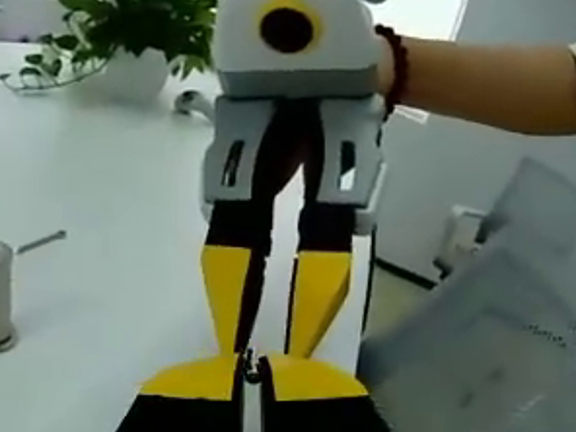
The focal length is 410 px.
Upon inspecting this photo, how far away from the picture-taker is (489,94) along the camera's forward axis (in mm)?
270

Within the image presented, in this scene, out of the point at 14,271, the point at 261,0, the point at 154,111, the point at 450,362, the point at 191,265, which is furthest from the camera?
the point at 154,111

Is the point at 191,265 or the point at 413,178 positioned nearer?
the point at 191,265

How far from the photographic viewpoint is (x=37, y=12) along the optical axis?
2.65 m

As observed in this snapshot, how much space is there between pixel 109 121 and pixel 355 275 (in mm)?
475

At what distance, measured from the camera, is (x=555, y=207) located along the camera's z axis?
1.91 m

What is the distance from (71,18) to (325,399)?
845mm

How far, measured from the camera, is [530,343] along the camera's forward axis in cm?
23.4

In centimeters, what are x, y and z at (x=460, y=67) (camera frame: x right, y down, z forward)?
(12.5, -10.2, 26.1)

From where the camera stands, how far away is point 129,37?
0.71 meters

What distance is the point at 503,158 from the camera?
2137mm

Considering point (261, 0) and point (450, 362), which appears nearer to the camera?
point (261, 0)

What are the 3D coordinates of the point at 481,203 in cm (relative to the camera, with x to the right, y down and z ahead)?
(114.0, -5.2, 223.6)

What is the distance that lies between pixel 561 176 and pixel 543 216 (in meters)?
0.27

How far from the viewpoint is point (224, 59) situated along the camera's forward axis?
0.577 ft

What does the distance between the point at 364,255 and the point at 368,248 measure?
29mm

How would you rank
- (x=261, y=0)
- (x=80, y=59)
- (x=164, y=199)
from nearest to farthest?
(x=261, y=0) → (x=164, y=199) → (x=80, y=59)

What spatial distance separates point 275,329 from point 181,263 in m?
0.10

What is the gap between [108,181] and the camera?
43.8cm

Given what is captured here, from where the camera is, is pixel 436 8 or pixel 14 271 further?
pixel 436 8

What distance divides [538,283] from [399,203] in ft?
7.18

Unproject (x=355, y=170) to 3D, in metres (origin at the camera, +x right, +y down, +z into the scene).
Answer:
(0.029, -0.019, 0.175)

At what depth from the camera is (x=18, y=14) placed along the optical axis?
2.68 meters
